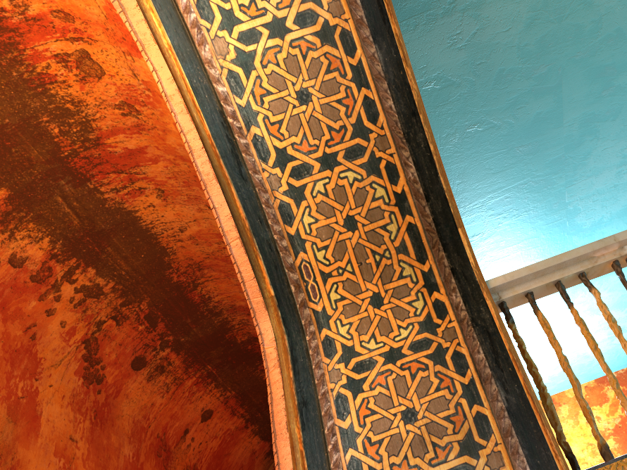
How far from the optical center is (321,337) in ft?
10.4

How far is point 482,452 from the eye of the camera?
243 cm

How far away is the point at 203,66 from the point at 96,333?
2995 millimetres

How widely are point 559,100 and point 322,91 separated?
5.89ft

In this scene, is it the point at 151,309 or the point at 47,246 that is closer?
the point at 47,246

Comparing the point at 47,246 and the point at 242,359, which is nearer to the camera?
the point at 47,246

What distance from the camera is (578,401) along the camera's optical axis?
2531 mm

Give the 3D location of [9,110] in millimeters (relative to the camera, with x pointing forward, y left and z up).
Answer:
(4439, 1923, 791)

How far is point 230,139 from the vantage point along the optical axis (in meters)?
3.29

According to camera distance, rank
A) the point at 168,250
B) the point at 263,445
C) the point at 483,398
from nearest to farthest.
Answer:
1. the point at 483,398
2. the point at 168,250
3. the point at 263,445

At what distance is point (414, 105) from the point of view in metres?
3.19

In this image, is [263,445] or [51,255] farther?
[263,445]

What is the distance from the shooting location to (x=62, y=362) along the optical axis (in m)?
5.13

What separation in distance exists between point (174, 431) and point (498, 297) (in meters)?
4.26

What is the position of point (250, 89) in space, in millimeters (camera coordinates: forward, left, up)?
(3227, 315, 731)

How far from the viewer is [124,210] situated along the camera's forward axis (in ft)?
16.8

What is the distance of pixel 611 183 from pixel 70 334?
14.6ft

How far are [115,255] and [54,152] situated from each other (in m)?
0.97

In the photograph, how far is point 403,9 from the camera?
3.45 meters

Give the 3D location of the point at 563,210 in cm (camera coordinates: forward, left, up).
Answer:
(468, -203, 22)

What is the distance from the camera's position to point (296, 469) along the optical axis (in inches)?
107

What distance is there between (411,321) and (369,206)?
669 millimetres

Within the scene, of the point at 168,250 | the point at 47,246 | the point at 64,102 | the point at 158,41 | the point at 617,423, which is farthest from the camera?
the point at 617,423
